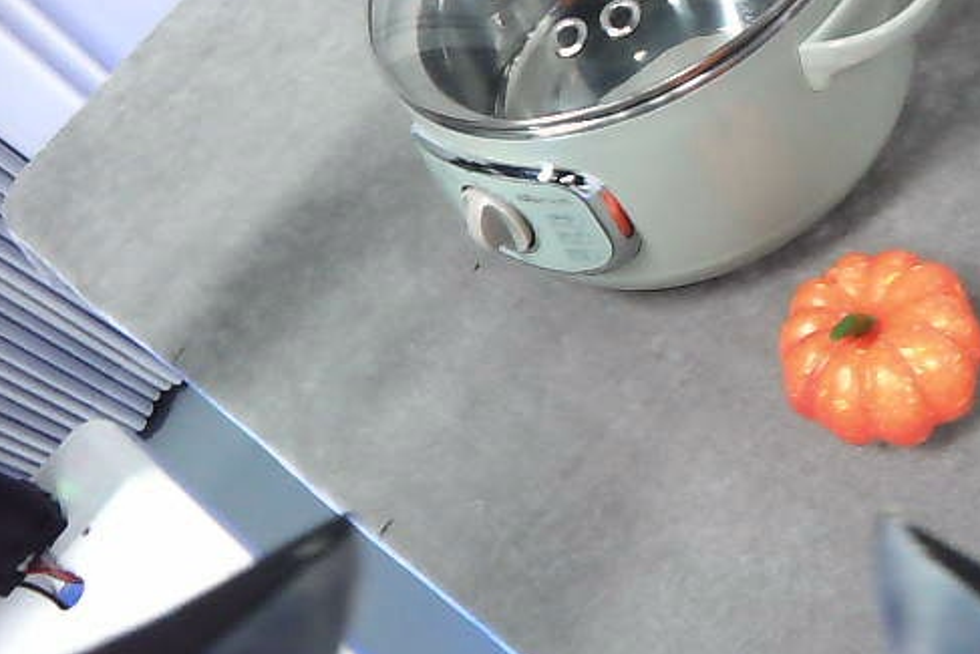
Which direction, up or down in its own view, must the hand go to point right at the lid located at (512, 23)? up
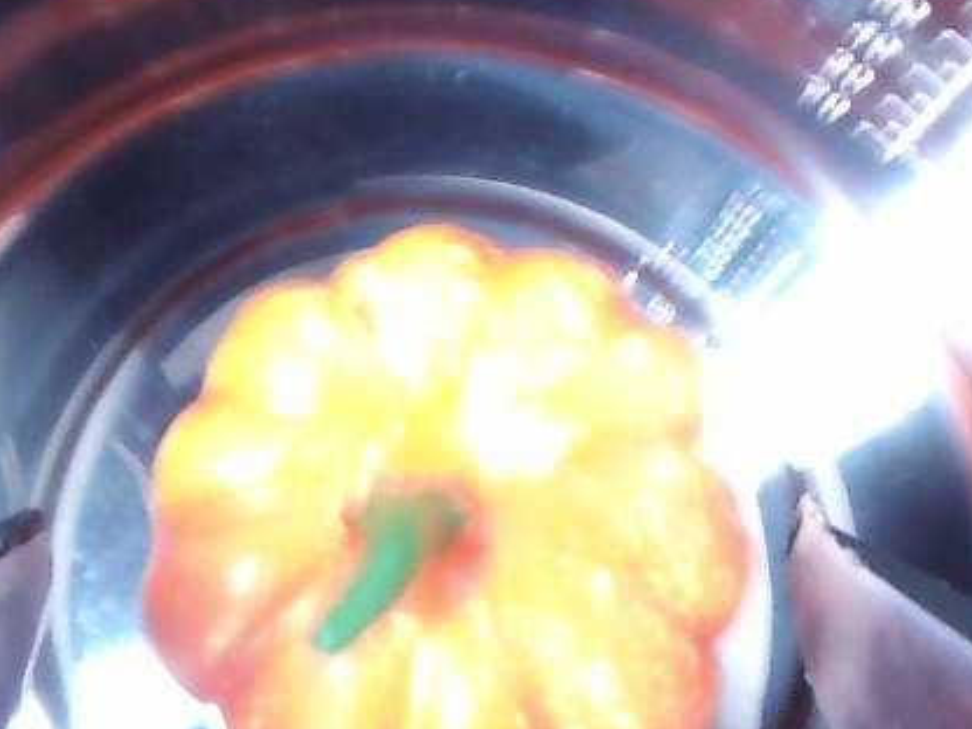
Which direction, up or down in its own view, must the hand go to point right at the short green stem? up
